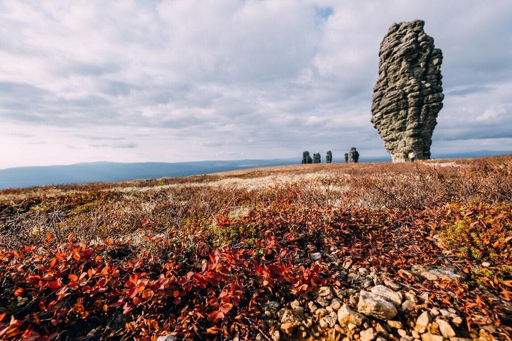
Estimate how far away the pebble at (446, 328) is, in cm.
247.9
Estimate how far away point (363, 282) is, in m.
3.557
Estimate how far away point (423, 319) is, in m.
2.639
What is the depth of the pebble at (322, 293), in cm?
334.6
